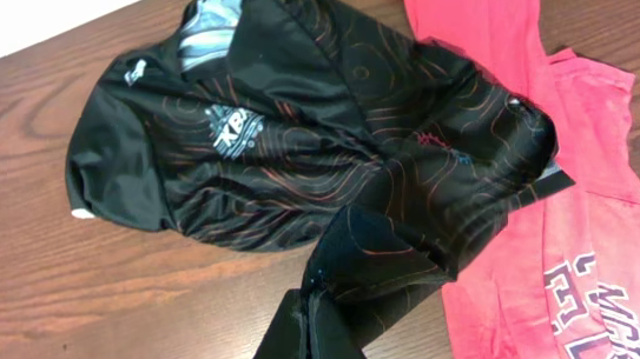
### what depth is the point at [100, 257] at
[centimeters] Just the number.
42.2

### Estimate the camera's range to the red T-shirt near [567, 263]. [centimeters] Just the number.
35.6

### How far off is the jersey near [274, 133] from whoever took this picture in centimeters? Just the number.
39.3

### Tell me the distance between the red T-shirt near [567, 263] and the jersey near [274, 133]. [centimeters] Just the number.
30.2

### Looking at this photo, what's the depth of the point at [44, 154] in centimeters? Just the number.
44.3

